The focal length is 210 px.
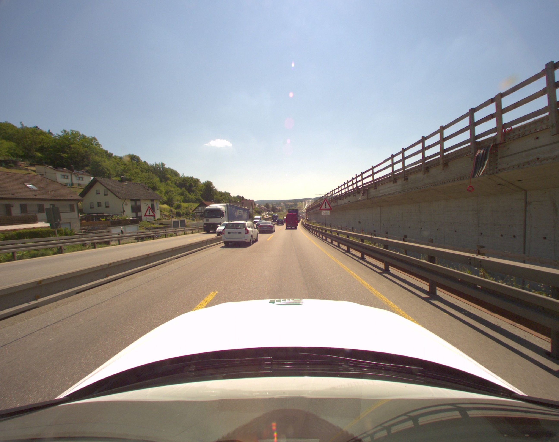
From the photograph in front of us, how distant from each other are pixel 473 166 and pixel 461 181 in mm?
1178

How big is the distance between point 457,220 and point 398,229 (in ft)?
16.0

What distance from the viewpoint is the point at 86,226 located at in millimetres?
36413

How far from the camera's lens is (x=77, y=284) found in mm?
4673

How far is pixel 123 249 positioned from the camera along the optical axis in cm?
1294

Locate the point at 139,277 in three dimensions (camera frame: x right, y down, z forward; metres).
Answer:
(-3.94, 1.57, 5.73)

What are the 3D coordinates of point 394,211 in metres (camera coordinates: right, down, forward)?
(7.69, -0.59, 14.48)

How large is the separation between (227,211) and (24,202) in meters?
25.4

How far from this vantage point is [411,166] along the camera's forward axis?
34.3 ft

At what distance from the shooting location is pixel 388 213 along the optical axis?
15.4 meters

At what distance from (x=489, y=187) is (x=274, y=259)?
809cm

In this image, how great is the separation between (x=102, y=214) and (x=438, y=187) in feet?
205

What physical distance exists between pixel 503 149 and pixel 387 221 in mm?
9793

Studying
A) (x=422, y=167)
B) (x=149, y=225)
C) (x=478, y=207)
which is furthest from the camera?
(x=149, y=225)

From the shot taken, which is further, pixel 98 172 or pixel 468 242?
pixel 98 172

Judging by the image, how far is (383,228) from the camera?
53.5 ft

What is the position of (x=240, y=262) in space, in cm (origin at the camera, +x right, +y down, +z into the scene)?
(-159, 158, 777)

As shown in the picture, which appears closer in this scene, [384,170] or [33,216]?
[384,170]

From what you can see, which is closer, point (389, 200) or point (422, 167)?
point (422, 167)

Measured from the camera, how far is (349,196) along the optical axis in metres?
21.0

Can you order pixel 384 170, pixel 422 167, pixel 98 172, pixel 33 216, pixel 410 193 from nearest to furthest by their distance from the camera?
pixel 422 167 < pixel 410 193 < pixel 384 170 < pixel 33 216 < pixel 98 172

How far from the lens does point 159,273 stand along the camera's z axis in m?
6.22

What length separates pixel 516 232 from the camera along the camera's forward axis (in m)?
6.92
